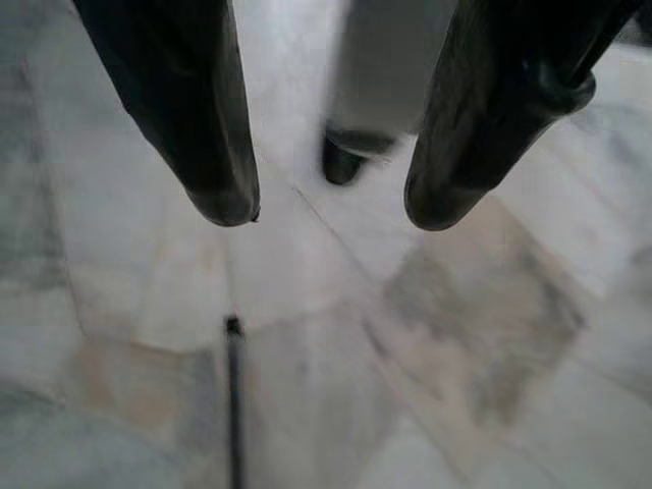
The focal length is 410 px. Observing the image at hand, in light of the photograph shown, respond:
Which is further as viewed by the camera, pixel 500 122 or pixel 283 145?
pixel 283 145

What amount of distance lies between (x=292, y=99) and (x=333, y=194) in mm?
162

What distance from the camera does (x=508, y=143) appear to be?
2.51 inches

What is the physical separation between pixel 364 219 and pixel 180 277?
0.957 feet

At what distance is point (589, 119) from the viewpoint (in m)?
0.697

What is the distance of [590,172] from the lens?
0.701 metres

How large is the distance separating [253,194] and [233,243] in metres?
0.548

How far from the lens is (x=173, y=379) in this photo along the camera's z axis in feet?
2.014

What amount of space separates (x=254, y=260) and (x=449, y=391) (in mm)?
365

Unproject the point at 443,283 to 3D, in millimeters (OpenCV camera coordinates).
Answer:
(183, 70, 647)

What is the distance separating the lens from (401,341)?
0.641 metres

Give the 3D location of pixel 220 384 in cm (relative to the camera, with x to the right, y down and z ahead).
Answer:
(-15.7, 21.7, 61.4)

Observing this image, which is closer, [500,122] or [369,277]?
[500,122]

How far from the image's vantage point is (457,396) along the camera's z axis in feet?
2.111

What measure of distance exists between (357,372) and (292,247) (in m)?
0.215

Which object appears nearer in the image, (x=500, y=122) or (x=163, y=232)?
(x=500, y=122)

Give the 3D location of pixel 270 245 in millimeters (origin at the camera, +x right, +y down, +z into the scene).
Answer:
(-86, 10, 636)

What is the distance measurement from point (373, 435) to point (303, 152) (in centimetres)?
44.5

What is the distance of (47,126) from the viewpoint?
0.633 meters

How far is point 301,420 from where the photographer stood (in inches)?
24.48

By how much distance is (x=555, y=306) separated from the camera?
0.662m
